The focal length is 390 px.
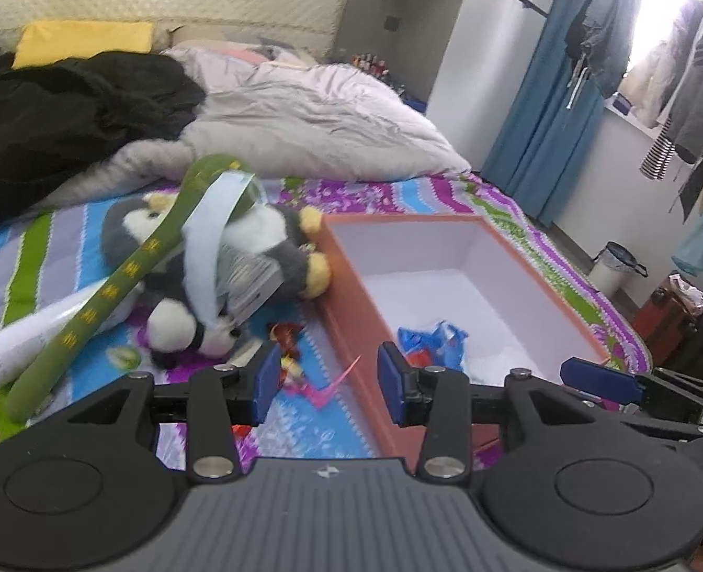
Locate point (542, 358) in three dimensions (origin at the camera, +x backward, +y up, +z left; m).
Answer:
(-0.566, -0.118, -0.304)

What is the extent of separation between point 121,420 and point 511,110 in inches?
106.81

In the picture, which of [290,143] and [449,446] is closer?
[449,446]

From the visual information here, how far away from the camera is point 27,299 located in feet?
1.298

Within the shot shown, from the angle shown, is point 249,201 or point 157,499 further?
point 249,201

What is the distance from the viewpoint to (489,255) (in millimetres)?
663

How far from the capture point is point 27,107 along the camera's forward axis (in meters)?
0.440

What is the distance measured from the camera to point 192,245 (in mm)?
404

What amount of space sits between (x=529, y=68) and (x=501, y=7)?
53.0cm

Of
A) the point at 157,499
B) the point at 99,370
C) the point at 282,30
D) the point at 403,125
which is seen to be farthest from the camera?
the point at 282,30

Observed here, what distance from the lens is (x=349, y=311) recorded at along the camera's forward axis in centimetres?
47.5

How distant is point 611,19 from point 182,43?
1758mm

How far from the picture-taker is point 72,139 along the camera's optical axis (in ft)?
1.585

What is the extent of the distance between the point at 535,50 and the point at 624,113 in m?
0.971

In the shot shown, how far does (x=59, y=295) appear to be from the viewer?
1.395 feet

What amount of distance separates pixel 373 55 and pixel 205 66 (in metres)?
1.423

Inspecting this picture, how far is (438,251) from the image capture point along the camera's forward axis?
682mm

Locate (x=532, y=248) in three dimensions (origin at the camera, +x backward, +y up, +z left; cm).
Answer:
(-89.3, 8.7, -44.6)

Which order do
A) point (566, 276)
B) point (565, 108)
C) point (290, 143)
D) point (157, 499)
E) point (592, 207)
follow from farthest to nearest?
point (592, 207)
point (565, 108)
point (566, 276)
point (290, 143)
point (157, 499)

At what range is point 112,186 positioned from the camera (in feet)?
1.861

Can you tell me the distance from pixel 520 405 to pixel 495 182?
275.1cm

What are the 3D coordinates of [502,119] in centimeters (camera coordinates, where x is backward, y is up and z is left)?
(-231.0, 108.8, -102.3)

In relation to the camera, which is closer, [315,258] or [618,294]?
[315,258]
